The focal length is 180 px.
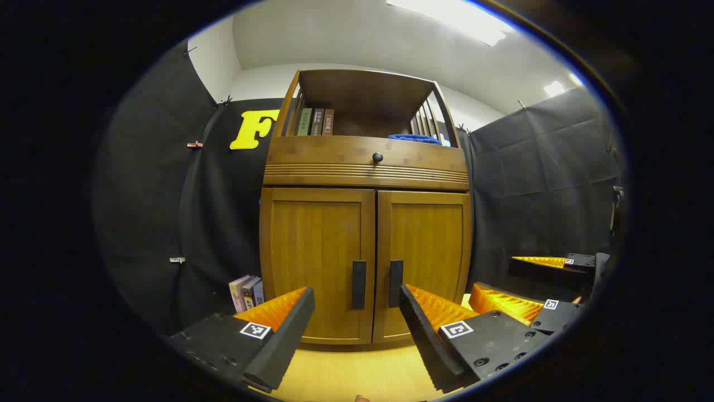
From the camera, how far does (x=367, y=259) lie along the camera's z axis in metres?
0.418

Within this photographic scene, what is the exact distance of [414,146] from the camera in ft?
1.516

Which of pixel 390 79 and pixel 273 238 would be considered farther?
pixel 390 79

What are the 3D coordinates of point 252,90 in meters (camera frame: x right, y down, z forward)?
(-0.794, -0.983, 0.945)

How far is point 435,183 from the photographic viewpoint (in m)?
0.448

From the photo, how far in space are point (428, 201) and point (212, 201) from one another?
1.010m

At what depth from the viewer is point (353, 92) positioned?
2.229ft

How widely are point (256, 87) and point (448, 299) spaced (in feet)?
5.947

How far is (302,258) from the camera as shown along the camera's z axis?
0.405m

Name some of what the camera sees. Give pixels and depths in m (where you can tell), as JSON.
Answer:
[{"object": "wooden shoe cabinet", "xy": [365, 223], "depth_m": 0.427}, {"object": "black handle", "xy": [395, 283], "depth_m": 0.391}, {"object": "round black knob", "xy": [377, 158], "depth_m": 0.424}, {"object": "blue cloth", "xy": [416, 138]}]

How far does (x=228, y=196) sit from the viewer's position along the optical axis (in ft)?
2.546

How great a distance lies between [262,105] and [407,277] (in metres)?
1.282

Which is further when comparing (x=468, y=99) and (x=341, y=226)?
(x=468, y=99)

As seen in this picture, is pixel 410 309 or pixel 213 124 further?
pixel 213 124

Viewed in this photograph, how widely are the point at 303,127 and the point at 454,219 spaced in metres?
0.690

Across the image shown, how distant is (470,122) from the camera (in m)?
1.482

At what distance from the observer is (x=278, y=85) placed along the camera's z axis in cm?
100.5

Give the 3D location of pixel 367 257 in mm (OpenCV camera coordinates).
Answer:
(30, 152, 418)
